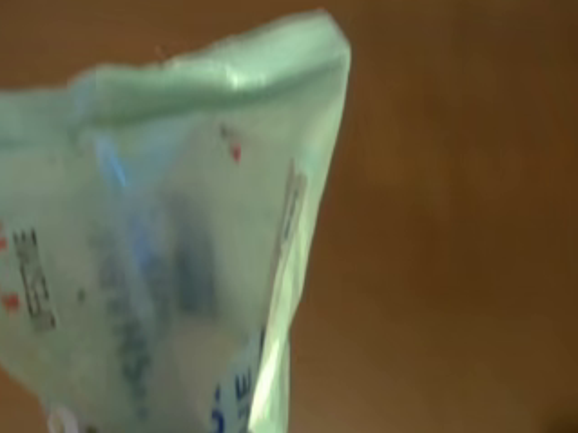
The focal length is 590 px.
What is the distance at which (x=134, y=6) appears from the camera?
10.60 inches

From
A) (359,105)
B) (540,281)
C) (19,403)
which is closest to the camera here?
(19,403)

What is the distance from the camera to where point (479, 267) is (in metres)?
0.321

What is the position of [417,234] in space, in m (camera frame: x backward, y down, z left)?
(-0.310, 0.010, -0.062)

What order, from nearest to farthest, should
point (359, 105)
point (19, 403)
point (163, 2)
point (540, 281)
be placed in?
1. point (19, 403)
2. point (163, 2)
3. point (359, 105)
4. point (540, 281)

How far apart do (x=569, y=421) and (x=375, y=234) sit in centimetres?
14.5

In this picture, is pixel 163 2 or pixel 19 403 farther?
pixel 163 2

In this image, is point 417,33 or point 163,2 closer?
point 163,2

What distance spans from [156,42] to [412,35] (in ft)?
0.432

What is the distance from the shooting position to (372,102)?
30.8cm

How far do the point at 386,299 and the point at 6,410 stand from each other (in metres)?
0.186

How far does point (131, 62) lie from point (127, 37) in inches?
0.47

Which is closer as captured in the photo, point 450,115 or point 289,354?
point 289,354

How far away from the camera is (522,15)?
0.346 m

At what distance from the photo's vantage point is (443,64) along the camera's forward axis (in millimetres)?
325

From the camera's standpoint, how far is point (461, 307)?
315mm

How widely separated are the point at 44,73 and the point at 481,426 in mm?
273

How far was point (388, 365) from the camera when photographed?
297mm

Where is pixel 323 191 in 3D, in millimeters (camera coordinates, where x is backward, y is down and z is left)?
(-293, -12, -15)

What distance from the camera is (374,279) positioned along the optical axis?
299mm

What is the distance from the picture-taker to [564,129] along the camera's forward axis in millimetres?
348

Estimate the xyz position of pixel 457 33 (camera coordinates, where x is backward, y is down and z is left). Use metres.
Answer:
(-0.330, -0.094, -0.084)

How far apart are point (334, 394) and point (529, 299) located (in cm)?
11.8
